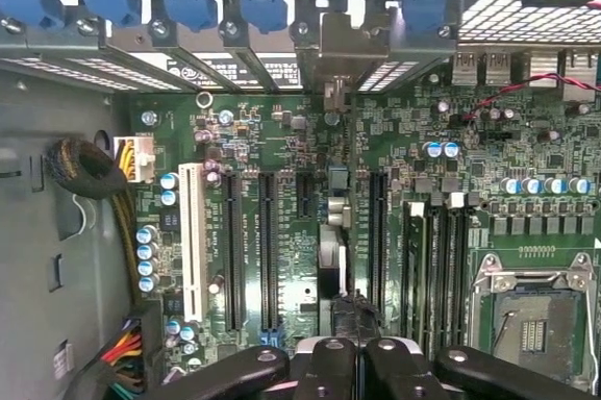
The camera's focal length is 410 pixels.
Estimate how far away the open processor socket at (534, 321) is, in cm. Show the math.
Real size ≈ 7.6 cm
Endpoints: (470, 322), (594, 321)
Size in the image = √((594 - 470)² + (322 - 321)²) = 124 px
Distance from the camera = focal length · real size / size in the image = 410 · 7.6 / 124 = 25.1 cm
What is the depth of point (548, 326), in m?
0.243
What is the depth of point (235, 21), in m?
0.114
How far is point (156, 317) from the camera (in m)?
0.225
